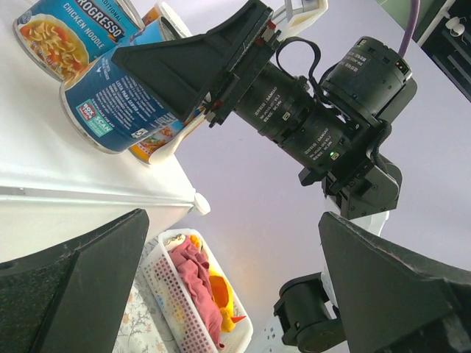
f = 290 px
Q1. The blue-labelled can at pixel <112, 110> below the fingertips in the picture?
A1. no

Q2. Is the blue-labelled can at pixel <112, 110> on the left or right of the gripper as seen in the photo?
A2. left

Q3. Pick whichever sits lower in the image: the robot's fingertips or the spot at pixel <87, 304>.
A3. the spot at pixel <87, 304>

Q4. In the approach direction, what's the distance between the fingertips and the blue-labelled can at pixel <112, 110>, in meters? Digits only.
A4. 0.135

